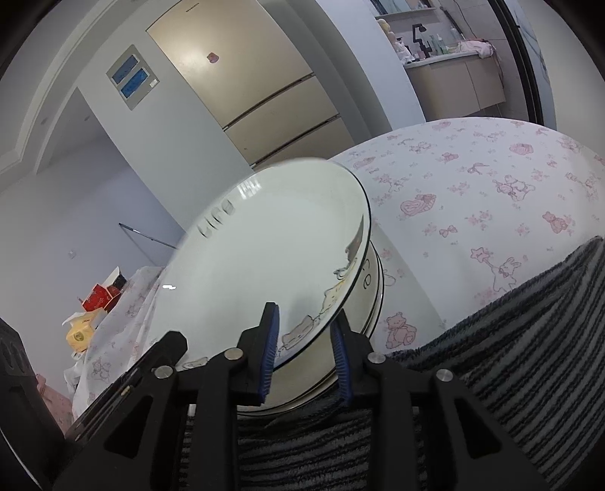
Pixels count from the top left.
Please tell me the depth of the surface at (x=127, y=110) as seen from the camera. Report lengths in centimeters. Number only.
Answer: 115.4
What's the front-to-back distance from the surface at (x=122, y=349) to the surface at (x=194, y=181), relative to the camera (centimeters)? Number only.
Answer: 126.1
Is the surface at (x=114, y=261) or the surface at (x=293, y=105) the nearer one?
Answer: surface at (x=293, y=105)
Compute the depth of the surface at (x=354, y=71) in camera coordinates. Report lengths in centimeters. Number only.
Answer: 100.2
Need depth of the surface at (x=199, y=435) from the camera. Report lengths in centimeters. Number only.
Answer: 4.0
